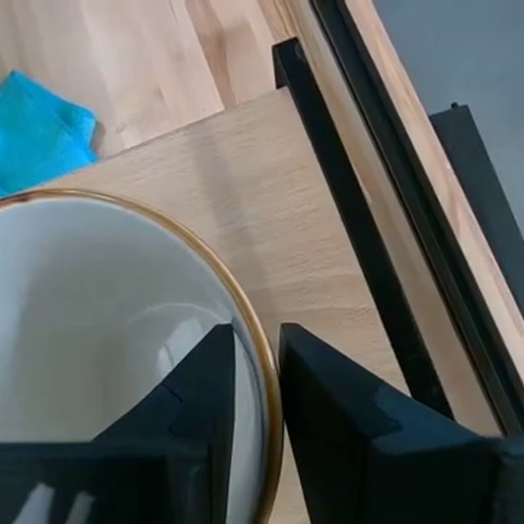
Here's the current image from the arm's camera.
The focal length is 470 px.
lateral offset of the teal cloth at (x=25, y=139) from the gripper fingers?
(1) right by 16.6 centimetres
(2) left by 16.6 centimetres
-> 2
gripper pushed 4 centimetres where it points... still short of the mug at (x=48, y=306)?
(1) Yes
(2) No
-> 2
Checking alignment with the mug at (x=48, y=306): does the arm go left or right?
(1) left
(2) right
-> 1
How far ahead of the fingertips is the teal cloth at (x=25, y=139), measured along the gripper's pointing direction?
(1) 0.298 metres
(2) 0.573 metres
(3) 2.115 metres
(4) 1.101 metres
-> 1
